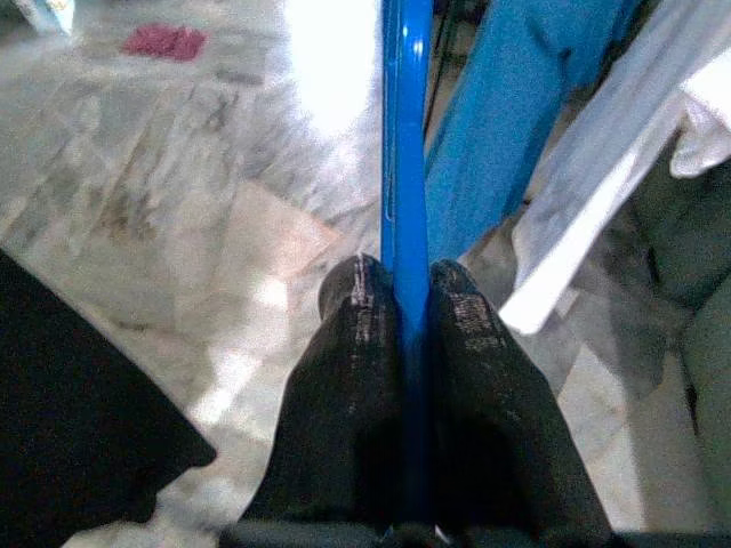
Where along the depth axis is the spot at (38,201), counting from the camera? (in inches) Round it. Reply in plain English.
In camera coordinates, the spot at (38,201) has a depth of 42 inches.
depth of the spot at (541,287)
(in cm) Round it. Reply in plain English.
The distance from the camera to the spot at (541,287) is 83 centimetres.
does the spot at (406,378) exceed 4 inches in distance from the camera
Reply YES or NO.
NO
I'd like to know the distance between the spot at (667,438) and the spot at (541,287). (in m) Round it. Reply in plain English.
A straight line from the spot at (667,438) to the spot at (541,287) would be 0.39 metres long.
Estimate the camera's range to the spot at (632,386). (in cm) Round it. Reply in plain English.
From where the picture was taken, the spot at (632,386) is about 94 centimetres away.
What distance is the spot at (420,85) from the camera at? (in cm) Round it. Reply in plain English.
The spot at (420,85) sits 9 centimetres from the camera.
